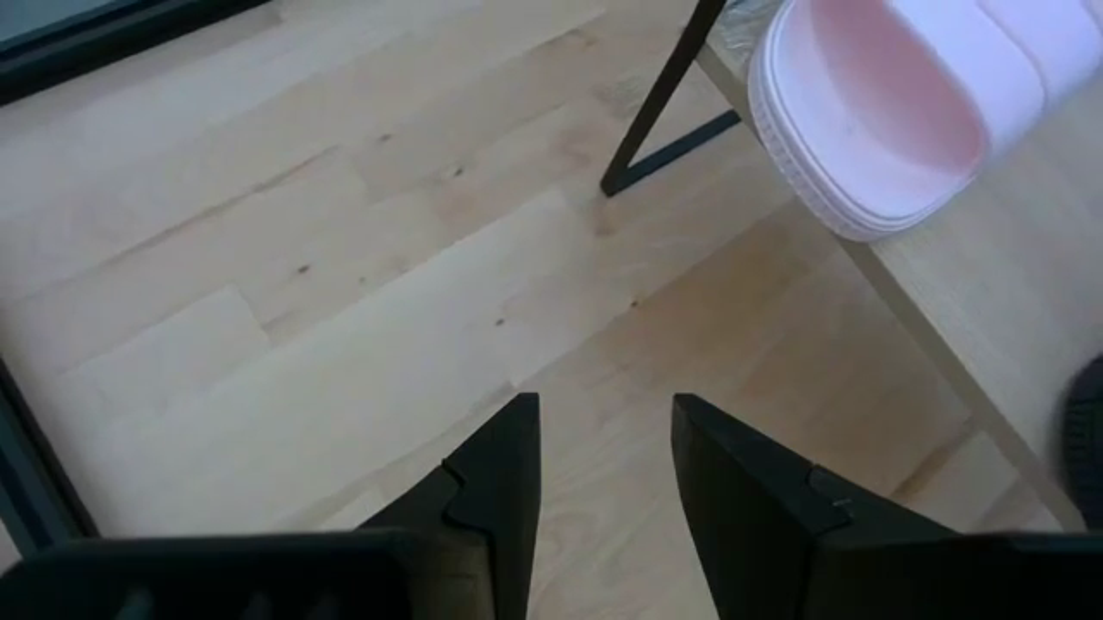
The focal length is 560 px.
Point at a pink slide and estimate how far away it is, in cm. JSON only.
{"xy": [905, 86], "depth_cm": 19.5}
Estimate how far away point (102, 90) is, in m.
0.328
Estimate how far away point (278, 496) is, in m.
0.291
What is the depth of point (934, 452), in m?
0.361
